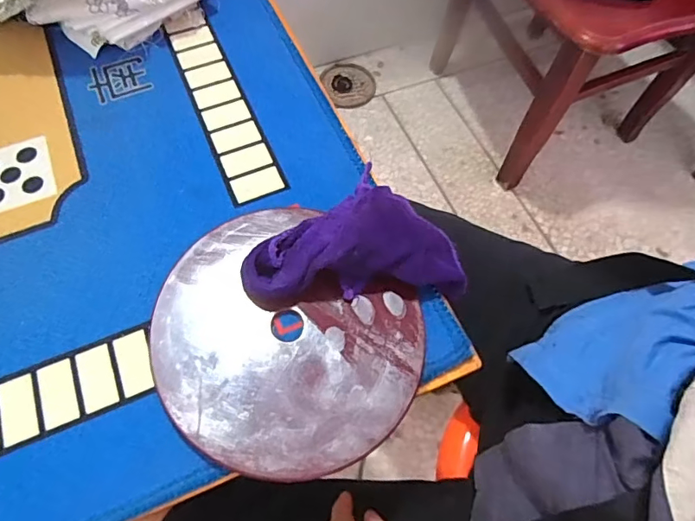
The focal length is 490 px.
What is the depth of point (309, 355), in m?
0.326
